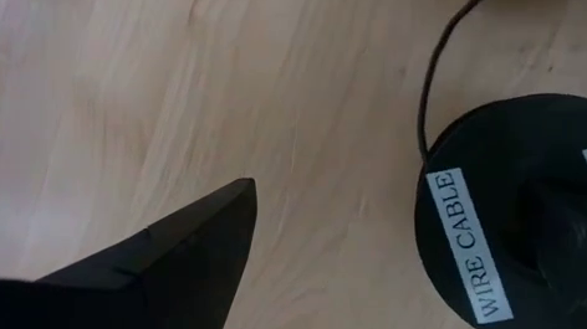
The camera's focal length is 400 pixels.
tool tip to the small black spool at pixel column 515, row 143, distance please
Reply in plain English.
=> About 1.4 inches.
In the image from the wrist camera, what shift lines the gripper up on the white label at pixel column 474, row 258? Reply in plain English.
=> Slide 0.8 inches right and 0.4 inches down.
